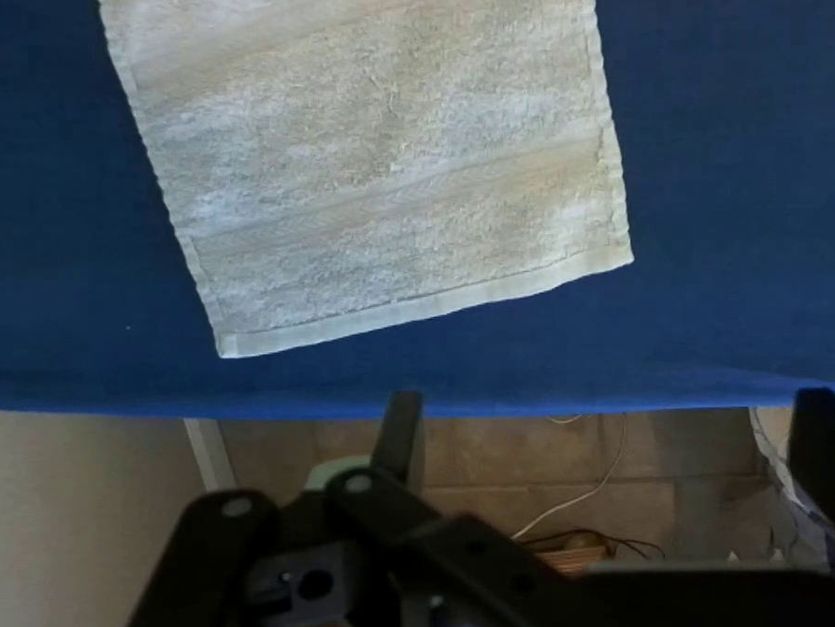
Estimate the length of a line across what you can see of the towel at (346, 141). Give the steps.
Actual size ≈ 23.6 cm
Opposite edges: (156, 173), (607, 98)
Size in pixels = √((607 - 156)² + (173 - 98)²) = 457 px
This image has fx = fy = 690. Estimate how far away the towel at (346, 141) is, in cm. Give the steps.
Depth = focal length × actual size / size in pixels = 690 × 23.6 / 457 = 35.6 cm
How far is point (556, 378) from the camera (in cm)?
39.1
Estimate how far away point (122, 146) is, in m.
0.359
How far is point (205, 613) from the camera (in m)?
0.085
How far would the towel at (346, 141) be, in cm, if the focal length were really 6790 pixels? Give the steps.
Depth = focal length × actual size / size in pixels = 6790 × 23.6 / 457 = 350.6 cm
